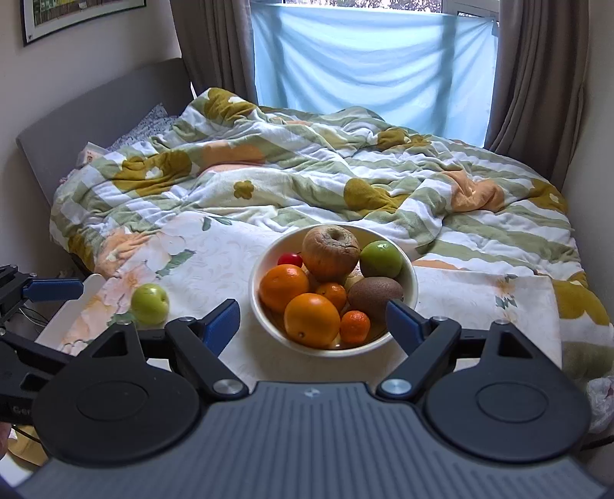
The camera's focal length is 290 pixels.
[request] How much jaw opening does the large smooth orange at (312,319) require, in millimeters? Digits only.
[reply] 56
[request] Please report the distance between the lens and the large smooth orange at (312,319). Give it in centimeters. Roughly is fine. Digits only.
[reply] 27
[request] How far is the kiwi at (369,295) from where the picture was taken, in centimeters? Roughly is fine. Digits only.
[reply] 30
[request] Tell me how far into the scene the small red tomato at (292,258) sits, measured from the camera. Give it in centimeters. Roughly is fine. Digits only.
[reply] 35
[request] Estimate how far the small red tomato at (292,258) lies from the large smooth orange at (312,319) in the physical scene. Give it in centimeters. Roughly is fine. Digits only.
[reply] 10
